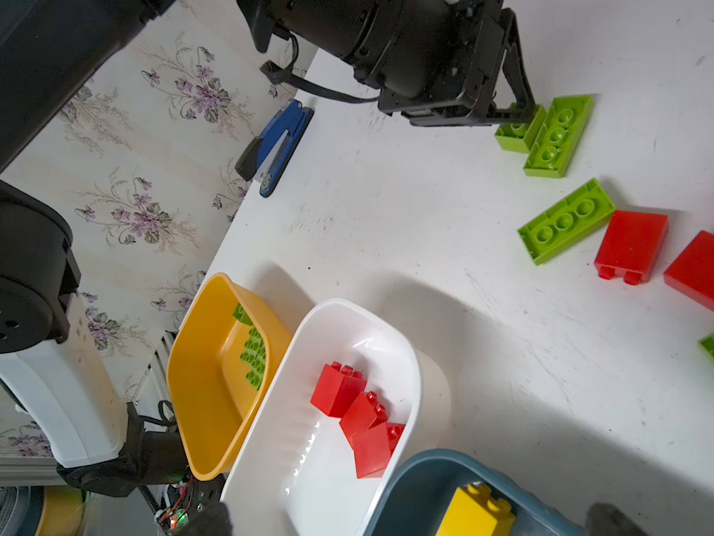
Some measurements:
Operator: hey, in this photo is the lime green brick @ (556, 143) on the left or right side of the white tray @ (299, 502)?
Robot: right
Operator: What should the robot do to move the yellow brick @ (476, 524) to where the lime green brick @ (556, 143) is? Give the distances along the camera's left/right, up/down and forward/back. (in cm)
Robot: 7.9 right; 25.1 up; 7.0 forward
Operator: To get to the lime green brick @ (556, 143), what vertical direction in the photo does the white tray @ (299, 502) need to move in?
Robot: up
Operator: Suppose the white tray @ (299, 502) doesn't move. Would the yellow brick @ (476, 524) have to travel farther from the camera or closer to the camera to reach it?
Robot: farther
